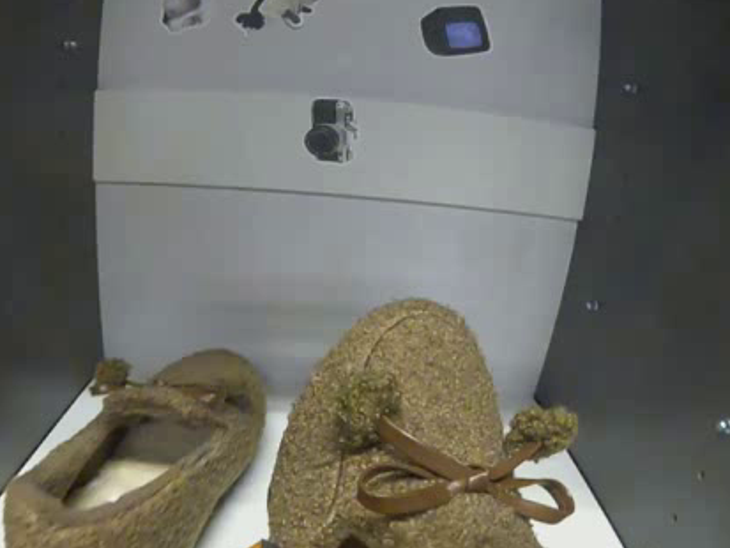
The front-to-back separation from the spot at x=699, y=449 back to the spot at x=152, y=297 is 17.6cm.
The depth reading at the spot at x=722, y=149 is 23.3cm.
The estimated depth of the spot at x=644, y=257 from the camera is 30.7cm.
